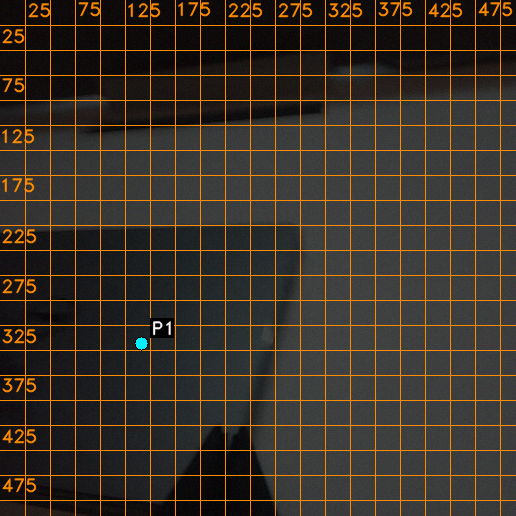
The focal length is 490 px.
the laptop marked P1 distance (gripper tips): 220 mm
